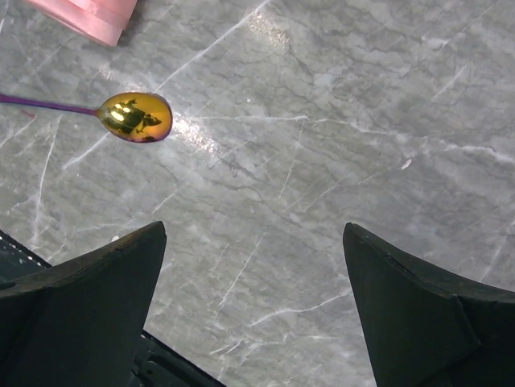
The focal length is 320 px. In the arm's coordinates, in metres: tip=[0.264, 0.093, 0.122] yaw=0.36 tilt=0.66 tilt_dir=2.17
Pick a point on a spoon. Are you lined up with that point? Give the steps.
Spoon: at (138, 117)
Spot straight below the gripper: (283, 181)
Offset right in the image ≈ -0.113 m
Offset up in the image ≈ 0.051 m
Image right, in the arm's axes = (cos(yaw), sin(yaw)) = (cos(0.36), sin(0.36)) = (0.936, 0.352)
Image up, in the arm's axes = (-sin(yaw), cos(yaw)) = (-0.352, 0.936)
Move = offset right * image right + offset up * image up = -0.113 * (0.936, 0.352) + 0.051 * (-0.352, 0.936) = (-0.124, 0.008) m
New position = tip + move = (0.264, 0.093) + (-0.124, 0.008) = (0.140, 0.101) m
Distance to move = sqrt((-0.124)^2 + 0.008^2) = 0.124 m
Lined up (within 0.02 m)? 0.124 >= 0.02, so no
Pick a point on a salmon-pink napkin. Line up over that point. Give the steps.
Salmon-pink napkin: at (100, 20)
Spot straight below the gripper: (283, 181)
Offset right in the image ≈ -0.130 m
Offset up in the image ≈ 0.120 m
Image right, in the arm's axes = (cos(yaw), sin(yaw)) = (cos(0.36), sin(0.36)) = (0.936, 0.352)
Image up, in the arm's axes = (-sin(yaw), cos(yaw)) = (-0.352, 0.936)
Move = offset right * image right + offset up * image up = -0.130 * (0.936, 0.352) + 0.120 * (-0.352, 0.936) = (-0.164, 0.067) m
New position = tip + move = (0.264, 0.093) + (-0.164, 0.067) = (0.100, 0.160) m
Distance to move = sqrt((-0.164)^2 + 0.067^2) = 0.177 m
Lined up before moving (within 0.02 m)? 0.177 >= 0.02, so no
